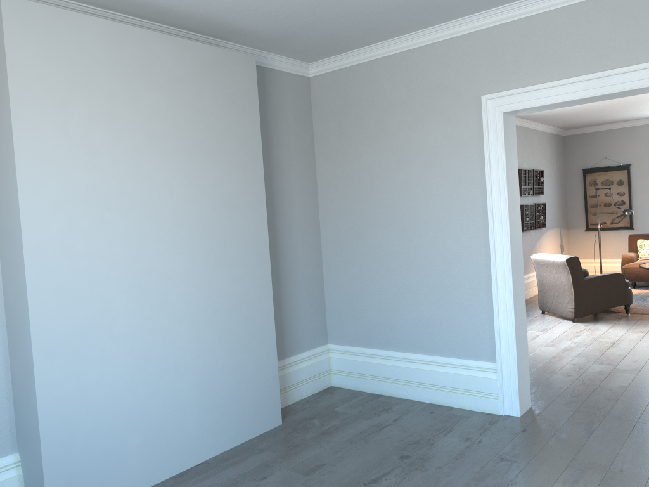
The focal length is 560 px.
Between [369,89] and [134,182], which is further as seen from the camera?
[369,89]

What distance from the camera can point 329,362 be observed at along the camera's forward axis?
4827mm

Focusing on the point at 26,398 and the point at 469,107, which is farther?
the point at 469,107

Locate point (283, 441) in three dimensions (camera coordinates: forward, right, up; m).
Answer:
(3.71, -0.27, -1.33)

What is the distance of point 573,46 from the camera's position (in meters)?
3.47

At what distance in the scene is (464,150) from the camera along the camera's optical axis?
156 inches

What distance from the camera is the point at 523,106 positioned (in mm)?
3671

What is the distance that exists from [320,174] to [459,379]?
2.01 metres

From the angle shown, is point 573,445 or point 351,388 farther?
point 351,388

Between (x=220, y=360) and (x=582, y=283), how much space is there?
481cm

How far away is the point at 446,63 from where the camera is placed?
4003 mm

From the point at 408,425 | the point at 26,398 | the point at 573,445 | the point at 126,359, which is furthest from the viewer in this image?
the point at 408,425

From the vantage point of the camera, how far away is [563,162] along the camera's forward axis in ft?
33.9

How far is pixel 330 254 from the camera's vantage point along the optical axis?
4.80 m

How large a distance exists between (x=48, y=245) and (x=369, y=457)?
7.06 ft

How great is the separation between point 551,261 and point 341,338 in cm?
342

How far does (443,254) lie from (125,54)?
98.3 inches

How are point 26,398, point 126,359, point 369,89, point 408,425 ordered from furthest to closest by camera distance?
point 369,89 > point 408,425 > point 126,359 > point 26,398

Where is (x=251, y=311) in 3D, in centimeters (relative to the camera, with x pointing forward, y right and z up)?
(381, -50, -48)

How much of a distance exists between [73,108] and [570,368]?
4333mm

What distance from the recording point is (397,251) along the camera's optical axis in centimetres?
438

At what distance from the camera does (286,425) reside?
3.97 m

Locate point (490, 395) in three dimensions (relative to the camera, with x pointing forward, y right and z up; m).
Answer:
(3.94, 1.16, -1.09)
